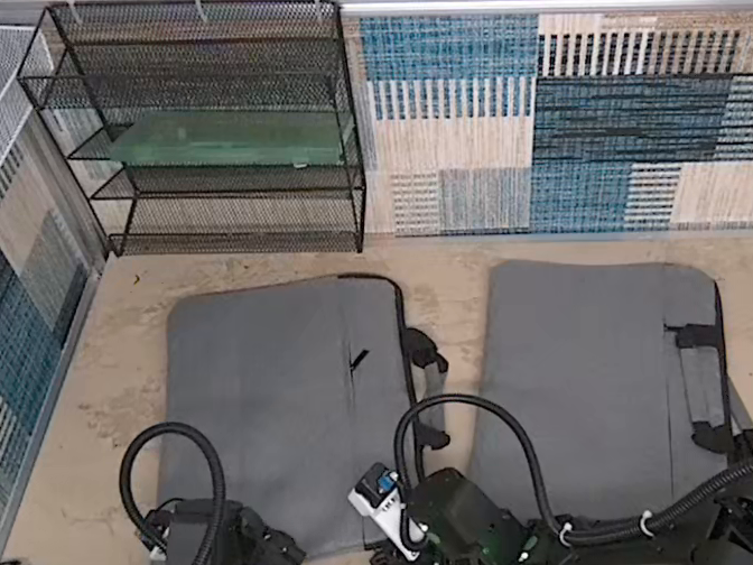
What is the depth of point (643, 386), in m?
1.028
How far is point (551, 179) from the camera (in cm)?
120.4
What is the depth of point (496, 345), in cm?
108.1
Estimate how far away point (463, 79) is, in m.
1.076
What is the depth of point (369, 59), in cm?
105.0
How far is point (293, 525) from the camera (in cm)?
93.4
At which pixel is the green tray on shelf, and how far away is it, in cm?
(234, 140), 95.1 cm
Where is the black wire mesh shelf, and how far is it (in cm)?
(194, 126), 99.6 cm
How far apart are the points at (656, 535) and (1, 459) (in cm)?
81.6
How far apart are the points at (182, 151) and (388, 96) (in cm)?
27.5
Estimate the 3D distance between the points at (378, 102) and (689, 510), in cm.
72.3
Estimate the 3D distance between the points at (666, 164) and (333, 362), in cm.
53.8
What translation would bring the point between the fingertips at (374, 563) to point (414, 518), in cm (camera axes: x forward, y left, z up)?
-17.8, -5.5, 8.9
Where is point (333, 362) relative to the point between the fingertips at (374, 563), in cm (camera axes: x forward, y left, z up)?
12.7, 6.6, 21.0
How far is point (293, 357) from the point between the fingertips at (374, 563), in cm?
27.7
